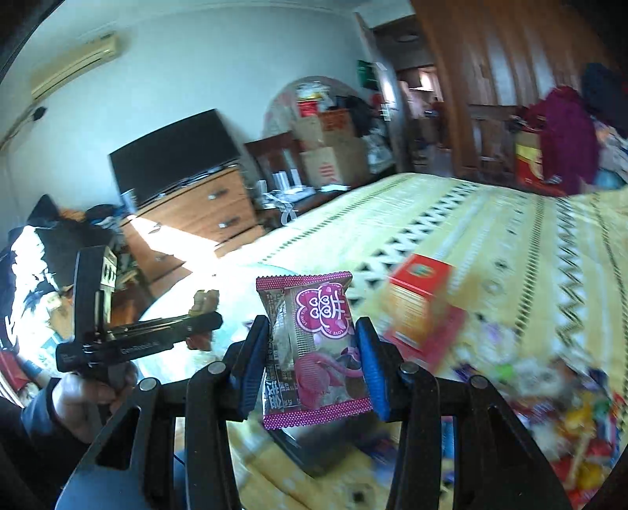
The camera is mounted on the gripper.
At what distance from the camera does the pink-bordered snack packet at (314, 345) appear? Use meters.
0.112 meters.
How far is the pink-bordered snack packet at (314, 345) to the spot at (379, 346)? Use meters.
0.033 meters.
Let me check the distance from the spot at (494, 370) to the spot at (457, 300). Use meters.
0.189 meters.
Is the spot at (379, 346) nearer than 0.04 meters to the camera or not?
No.
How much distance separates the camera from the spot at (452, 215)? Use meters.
0.735 meters.
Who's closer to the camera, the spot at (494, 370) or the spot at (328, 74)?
The spot at (494, 370).
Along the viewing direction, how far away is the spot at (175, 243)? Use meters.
1.185 meters.
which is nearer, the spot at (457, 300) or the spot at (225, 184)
The spot at (457, 300).
